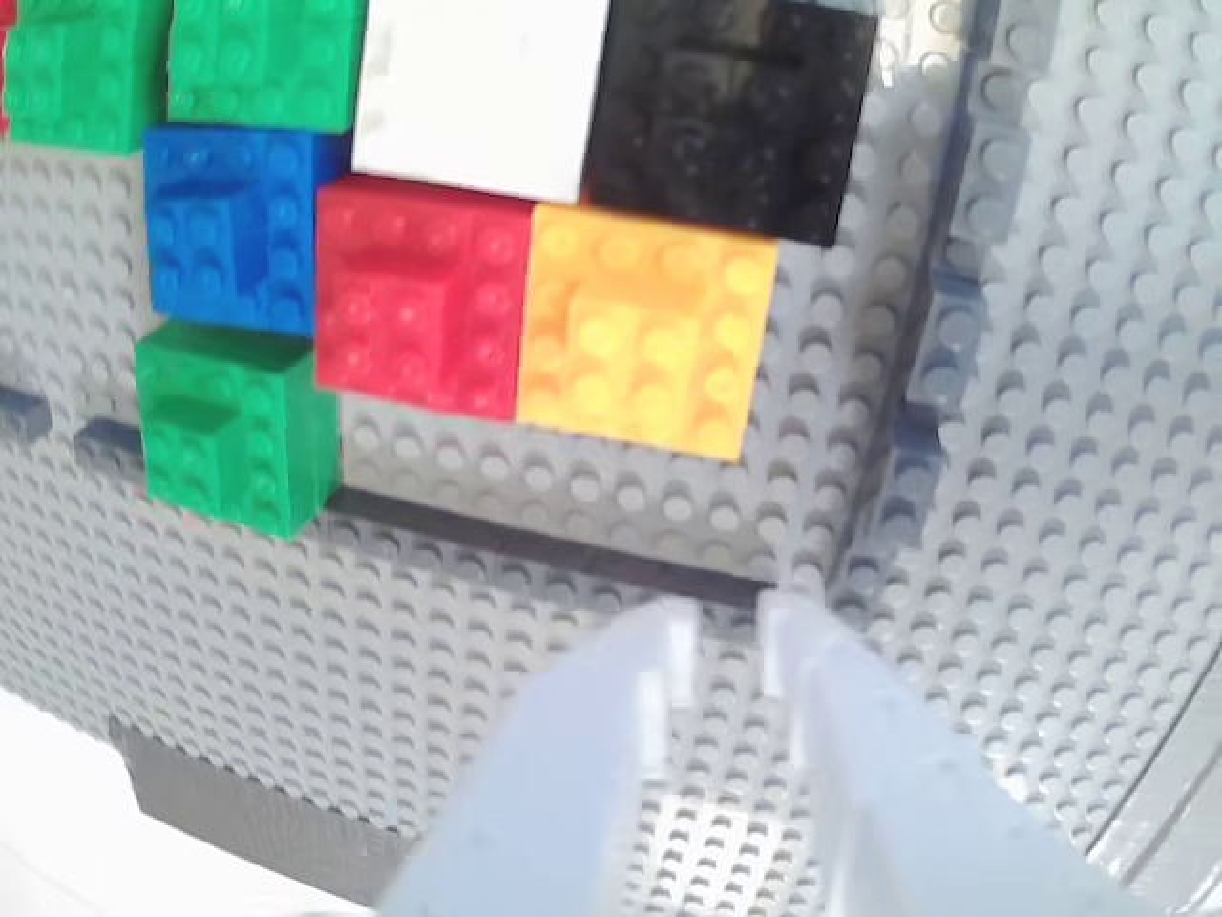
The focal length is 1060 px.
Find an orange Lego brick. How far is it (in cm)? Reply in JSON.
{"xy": [646, 310], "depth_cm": 12.7}
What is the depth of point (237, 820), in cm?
25.1
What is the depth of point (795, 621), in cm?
10.8
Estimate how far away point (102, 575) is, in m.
0.215
